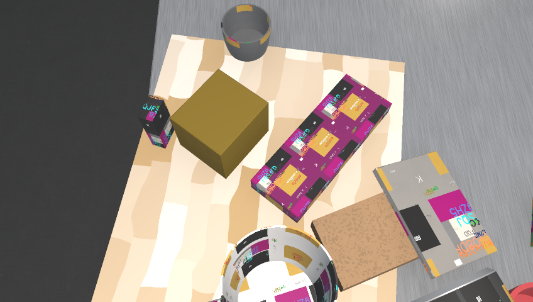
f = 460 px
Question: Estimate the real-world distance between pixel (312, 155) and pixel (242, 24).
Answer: 0.18 metres

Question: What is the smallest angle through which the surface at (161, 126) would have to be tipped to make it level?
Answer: 90°

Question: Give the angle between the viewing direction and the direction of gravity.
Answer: 25°

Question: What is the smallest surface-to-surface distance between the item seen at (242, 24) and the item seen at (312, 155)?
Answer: 0.09 metres

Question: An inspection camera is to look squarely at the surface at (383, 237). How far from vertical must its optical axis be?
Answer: 0°

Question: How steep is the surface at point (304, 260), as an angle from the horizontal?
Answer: 86°

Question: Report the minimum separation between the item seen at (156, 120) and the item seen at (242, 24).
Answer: 0.10 metres

